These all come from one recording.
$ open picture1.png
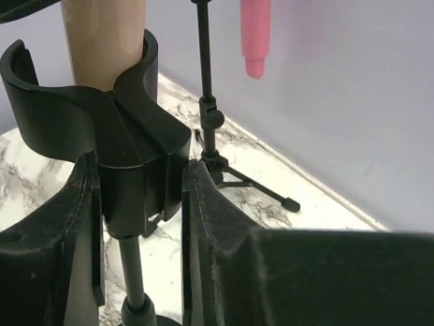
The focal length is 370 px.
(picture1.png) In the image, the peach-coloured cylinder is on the left.
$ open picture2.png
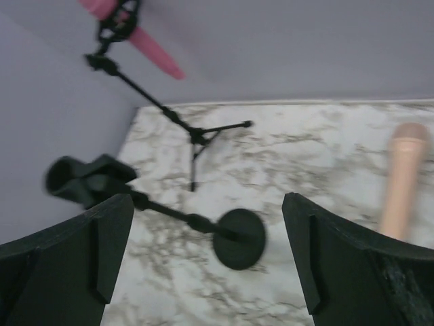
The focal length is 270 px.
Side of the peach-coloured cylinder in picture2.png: right.
